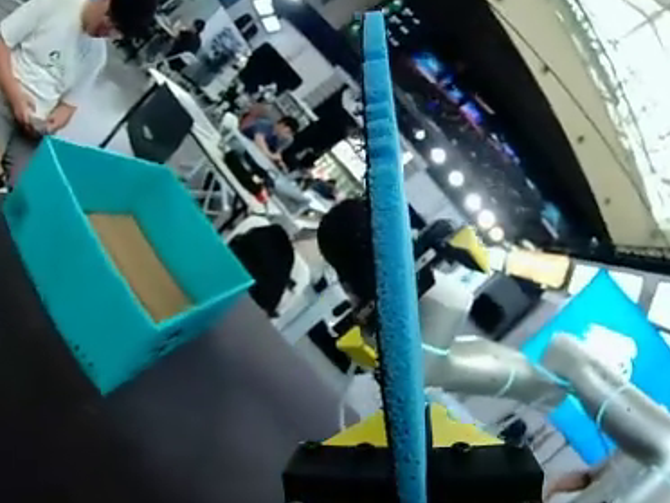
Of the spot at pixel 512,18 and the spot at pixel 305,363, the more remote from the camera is the spot at pixel 512,18.
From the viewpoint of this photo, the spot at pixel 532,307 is 5.3 metres away.
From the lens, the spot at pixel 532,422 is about 3.4 metres away.
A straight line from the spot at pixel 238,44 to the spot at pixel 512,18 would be 4.2 metres long.
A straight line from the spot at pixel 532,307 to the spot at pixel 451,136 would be 3.0 metres long.
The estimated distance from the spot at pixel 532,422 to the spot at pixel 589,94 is 4.5 metres.
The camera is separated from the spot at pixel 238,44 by 5.5 metres.
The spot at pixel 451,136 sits 5.7 metres from the camera.
